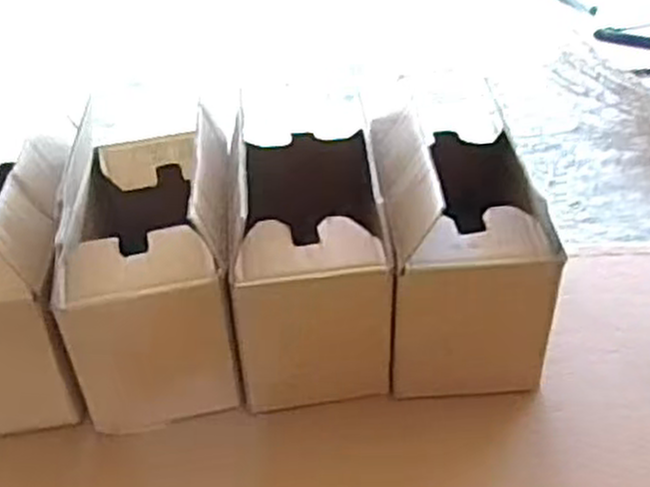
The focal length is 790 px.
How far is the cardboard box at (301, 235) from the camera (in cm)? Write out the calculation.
Edge pixels: (303, 105), (347, 399)
Physical size ≈ 27.8 cm
Size in pixels = √((347 − 303)² + (399 − 105)²) = 297 px
Distance from the camera = focal length × physical size / size in pixels = 790 × 27.8 / 297 = 73.9 cm
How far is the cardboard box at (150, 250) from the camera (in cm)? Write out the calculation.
Edge pixels: (91, 101), (157, 427)
Physical size ≈ 30.5 cm
Size in pixels = √((157 − 91)² + (427 − 101)²) = 333 px
Distance from the camera = focal length × physical size / size in pixels = 790 × 30.5 / 333 = 72.4 cm
